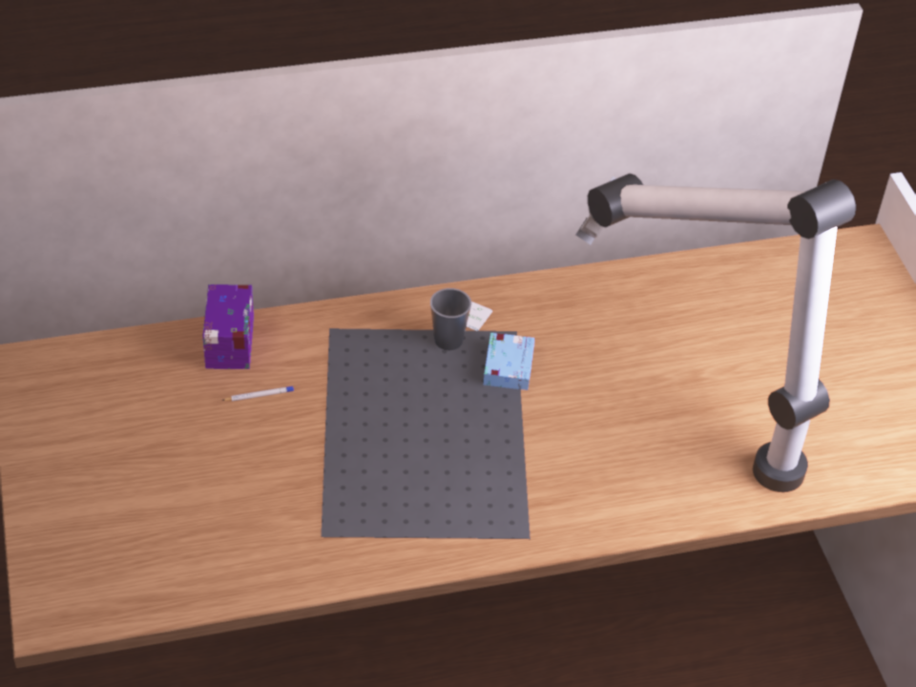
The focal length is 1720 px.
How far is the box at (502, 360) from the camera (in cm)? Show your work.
True size ≈ 6.9 cm
Endpoints: (487, 358), (530, 364)
Size in the image = √((530 − 487)² + (364 − 358)²) = 43 px
Depth = focal length × true size / size in the image = 1720 × 6.9 / 43 = 276.0 cm
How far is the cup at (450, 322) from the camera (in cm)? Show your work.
True size ≈ 9.7 cm
Endpoints: (450, 288), (450, 349)
Size in the image = 349 − 288 = 61 px
Depth = focal length × true size / size in the image = 1720 × 9.7 / 61 = 273.5 cm
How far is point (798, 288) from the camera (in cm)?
233.4
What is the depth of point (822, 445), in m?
2.640
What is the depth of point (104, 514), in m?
2.486
